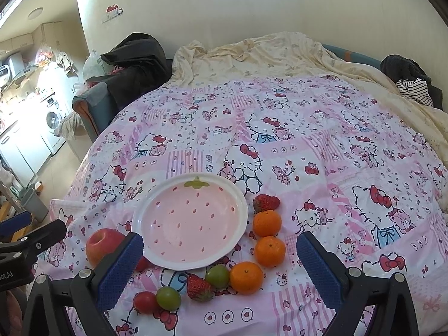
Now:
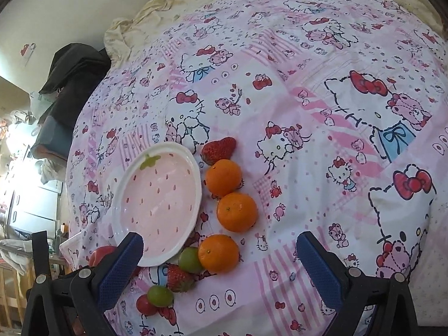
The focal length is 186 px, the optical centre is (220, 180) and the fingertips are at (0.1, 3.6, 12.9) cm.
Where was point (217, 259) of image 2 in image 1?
[249, 279]
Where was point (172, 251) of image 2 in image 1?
[194, 264]
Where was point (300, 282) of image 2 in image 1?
[304, 313]
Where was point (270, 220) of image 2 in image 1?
[294, 264]
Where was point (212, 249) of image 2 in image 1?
[249, 270]
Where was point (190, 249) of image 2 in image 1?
[222, 266]
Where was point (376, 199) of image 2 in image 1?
[366, 268]
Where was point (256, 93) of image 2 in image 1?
[304, 175]
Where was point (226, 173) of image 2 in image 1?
[275, 220]
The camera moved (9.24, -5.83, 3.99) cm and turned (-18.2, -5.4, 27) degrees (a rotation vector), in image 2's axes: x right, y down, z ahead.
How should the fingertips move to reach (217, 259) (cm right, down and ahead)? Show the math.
Match in image 1: (249, 279)
Lens distortion: too large to triangulate
Estimated depth ≈ 17.4 cm
Right of the camera ≈ -0.3 cm
Down from the camera ≈ 7.8 cm
From the fingertips = (right, down, depth) - fingertips = (-0.3, 7.8, 17.4) - (0.1, 3.6, 12.9) = (-0.4, 4.2, 4.5) cm
Is that point where the fingertips would close? no
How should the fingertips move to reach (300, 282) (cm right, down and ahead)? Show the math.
Match in image 1: (304, 313)
Lens distortion: too large to triangulate
Estimated depth ≈ 14.4 cm
Right of the camera ≈ 7.6 cm
Down from the camera ≈ 9.5 cm
From the fingertips = (right, down, depth) - fingertips = (7.6, 9.5, 14.4) - (0.1, 3.6, 12.9) = (7.5, 5.9, 1.5) cm
Is that point where the fingertips would close? no
